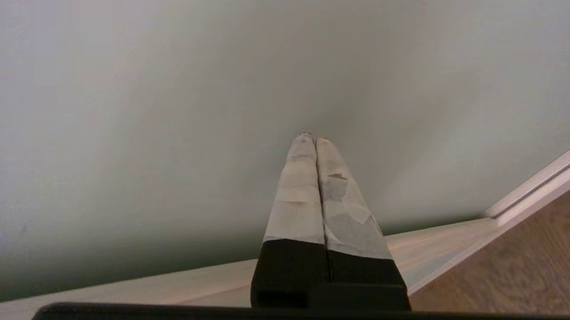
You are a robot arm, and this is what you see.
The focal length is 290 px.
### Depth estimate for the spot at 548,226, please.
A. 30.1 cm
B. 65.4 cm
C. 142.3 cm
B.

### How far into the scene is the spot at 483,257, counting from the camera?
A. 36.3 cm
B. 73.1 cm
B.

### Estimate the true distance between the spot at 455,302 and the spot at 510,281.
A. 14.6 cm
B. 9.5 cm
A.

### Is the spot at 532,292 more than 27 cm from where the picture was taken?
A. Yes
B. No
A.

